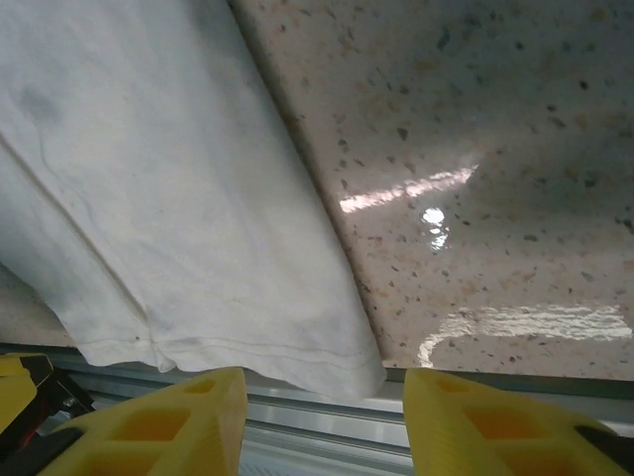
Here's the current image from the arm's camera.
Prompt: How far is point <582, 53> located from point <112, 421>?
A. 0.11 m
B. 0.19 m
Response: A

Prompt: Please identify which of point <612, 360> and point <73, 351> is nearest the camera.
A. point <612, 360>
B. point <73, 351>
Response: A

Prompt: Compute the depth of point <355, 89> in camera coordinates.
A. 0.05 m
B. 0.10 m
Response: B

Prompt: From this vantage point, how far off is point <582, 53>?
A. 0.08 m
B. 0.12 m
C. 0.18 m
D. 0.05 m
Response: A

